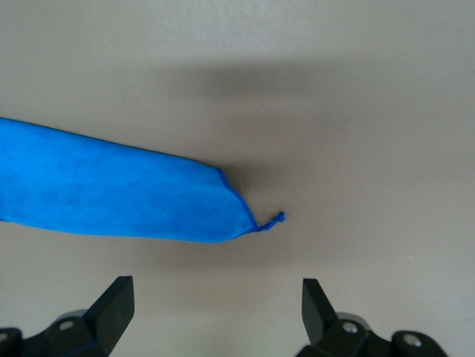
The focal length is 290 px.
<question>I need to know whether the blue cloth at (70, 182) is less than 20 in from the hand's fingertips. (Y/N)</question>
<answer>Y.</answer>
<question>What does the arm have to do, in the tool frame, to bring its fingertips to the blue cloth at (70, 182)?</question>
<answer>6.9 in to the left, then 1.5 in up, then 6.4 in forward.</answer>
